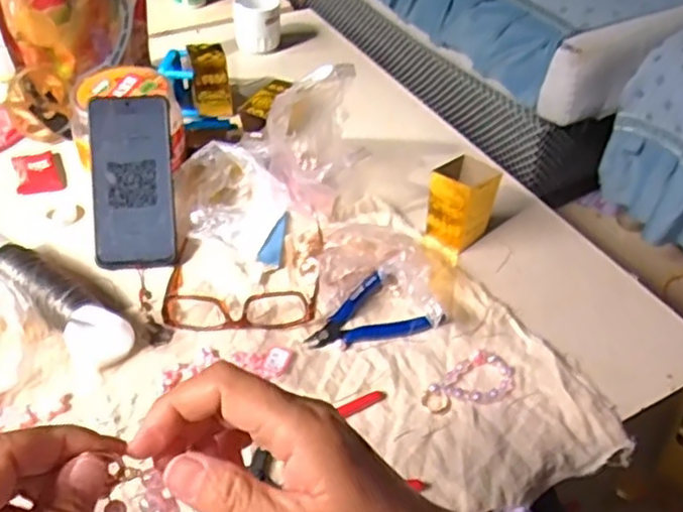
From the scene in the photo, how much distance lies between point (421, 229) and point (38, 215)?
383 mm

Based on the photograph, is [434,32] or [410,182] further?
[434,32]

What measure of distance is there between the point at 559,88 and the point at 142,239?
0.826 meters

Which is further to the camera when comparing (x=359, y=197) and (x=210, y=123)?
(x=210, y=123)

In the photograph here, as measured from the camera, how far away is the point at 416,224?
70.3 centimetres

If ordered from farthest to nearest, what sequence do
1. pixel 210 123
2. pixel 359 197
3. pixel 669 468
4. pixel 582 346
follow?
pixel 669 468 → pixel 210 123 → pixel 359 197 → pixel 582 346

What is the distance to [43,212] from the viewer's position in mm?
691

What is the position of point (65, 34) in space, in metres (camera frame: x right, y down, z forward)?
(-0.309, -0.247, 0.769)

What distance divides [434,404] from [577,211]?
108.7cm

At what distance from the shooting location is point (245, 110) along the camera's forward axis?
784 mm

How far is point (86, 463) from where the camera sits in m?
0.270

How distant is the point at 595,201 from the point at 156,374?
1.188 m

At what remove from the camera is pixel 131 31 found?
0.835 meters

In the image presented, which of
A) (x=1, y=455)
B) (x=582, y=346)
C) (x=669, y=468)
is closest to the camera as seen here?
(x=1, y=455)

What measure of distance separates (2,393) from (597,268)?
0.540 metres

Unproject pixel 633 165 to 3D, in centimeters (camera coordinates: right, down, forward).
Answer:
(53.9, -16.7, 127.4)

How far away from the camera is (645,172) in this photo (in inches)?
49.50

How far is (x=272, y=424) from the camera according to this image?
0.279 m

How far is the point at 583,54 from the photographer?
3.747 feet

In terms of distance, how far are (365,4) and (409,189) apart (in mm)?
1010

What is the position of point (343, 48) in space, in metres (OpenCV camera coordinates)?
(0.003, -0.289, 0.962)

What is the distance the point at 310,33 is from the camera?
39.52 inches

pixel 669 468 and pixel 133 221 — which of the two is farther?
pixel 669 468
